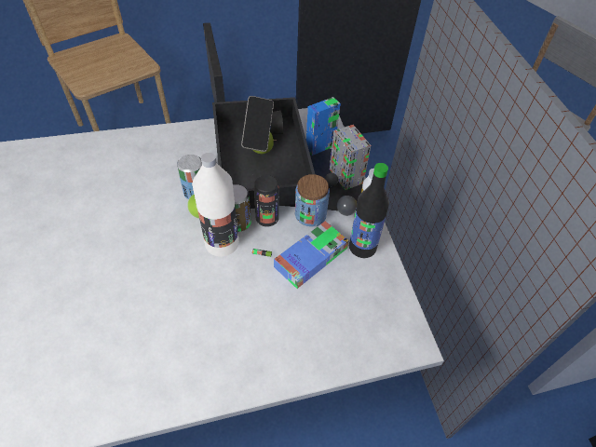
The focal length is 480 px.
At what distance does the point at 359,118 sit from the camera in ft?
9.363

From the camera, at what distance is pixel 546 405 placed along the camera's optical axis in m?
1.957

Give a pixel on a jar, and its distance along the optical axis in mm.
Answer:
(311, 200), 1235 mm

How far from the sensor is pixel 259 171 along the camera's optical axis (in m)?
1.437

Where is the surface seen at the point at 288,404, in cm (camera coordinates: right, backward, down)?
(-3.9, -194.3, 73.0)

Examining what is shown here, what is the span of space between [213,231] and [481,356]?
934 mm

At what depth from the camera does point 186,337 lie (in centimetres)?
111.5

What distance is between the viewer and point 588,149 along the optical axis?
92.7cm

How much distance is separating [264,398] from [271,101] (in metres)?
0.833

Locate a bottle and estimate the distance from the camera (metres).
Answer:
(216, 207), 1.099 metres

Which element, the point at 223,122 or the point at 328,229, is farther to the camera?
the point at 223,122

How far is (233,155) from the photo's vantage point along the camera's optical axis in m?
1.477

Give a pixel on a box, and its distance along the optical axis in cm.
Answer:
(310, 254), 121.8 cm

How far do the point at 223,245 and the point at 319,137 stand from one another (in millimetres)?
464

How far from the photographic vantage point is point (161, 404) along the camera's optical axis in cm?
102.3

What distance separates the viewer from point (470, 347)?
1551 mm

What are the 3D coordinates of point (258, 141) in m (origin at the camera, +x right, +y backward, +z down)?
(-0.115, -1.414, -0.241)

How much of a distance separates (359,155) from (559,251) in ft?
1.820

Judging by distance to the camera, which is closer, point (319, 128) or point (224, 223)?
point (224, 223)

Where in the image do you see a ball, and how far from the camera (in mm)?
[346,205], 1305 mm

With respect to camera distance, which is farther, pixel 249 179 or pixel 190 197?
pixel 249 179
